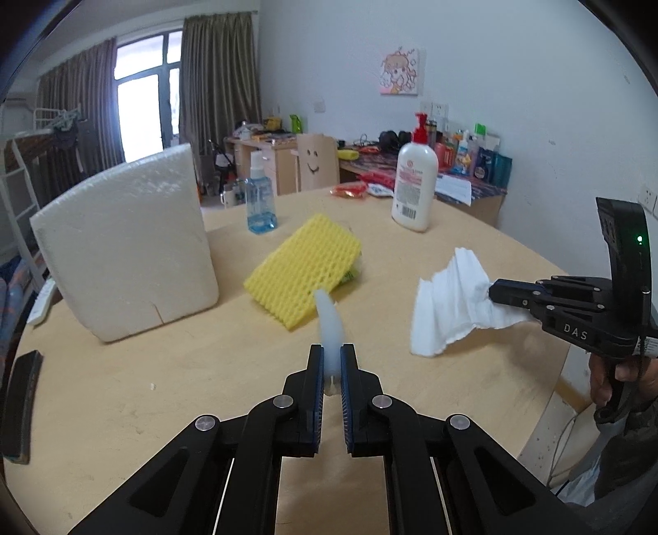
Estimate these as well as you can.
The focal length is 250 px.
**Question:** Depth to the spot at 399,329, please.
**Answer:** About 0.235 meters.

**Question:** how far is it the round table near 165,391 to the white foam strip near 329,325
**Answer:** About 0.157 meters.

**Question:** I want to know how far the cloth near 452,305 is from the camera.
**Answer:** About 0.208 meters.

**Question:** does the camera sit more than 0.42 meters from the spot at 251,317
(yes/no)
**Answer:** No.

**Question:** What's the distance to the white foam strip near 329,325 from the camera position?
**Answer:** About 0.139 meters.

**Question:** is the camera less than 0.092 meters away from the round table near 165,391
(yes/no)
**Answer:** No.

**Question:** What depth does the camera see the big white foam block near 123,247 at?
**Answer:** About 0.162 meters.

